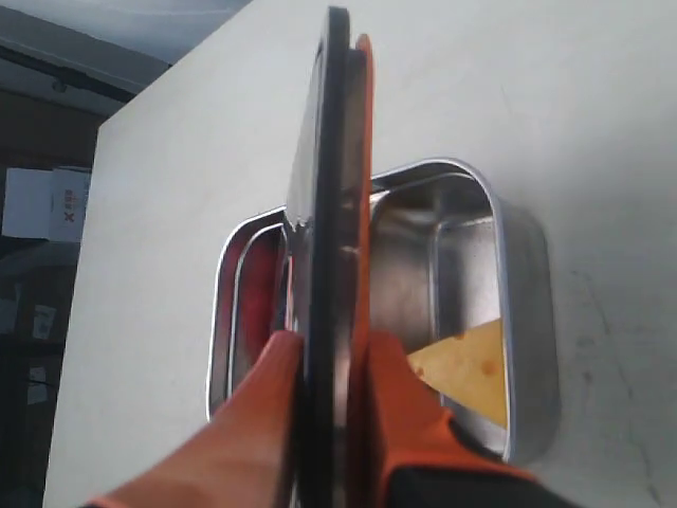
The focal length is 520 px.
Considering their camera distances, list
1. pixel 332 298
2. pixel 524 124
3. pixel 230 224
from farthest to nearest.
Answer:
pixel 230 224 > pixel 524 124 > pixel 332 298

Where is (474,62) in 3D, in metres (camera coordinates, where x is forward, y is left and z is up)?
(0.313, -0.082, 0.101)

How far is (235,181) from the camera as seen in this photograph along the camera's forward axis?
1.654ft

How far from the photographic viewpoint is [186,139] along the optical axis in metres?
0.609

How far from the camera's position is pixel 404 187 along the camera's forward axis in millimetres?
277

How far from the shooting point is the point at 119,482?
566mm

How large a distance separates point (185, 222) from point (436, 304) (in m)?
0.357

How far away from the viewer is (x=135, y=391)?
57.7 centimetres

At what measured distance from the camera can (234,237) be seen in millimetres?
385

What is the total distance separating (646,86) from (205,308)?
399 mm

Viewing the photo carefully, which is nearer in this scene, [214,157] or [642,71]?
[642,71]

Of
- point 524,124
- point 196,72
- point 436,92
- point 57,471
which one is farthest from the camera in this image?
point 57,471

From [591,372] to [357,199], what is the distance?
0.181m

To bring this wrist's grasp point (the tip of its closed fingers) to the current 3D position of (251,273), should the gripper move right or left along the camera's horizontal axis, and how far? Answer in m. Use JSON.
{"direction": "left", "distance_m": 0.064}

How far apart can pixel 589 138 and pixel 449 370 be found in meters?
0.130

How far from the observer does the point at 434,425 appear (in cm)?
7.9

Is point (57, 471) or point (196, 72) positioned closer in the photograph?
point (196, 72)

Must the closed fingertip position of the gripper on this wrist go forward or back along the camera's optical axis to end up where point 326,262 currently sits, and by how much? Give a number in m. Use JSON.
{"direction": "back", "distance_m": 0.023}

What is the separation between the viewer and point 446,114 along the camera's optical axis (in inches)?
12.62

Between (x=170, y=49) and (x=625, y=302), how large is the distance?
776 mm

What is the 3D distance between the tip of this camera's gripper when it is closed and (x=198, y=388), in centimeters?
39.9

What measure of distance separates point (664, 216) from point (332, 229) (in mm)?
184

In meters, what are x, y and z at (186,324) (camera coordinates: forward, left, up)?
(0.523, 0.151, -0.092)

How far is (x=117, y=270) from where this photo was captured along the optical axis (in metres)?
0.692

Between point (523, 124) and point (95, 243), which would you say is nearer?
point (523, 124)

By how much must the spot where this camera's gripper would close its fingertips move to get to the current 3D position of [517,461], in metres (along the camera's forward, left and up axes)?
(0.104, -0.077, -0.066)

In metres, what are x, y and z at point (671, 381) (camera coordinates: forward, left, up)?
(0.208, -0.132, -0.059)
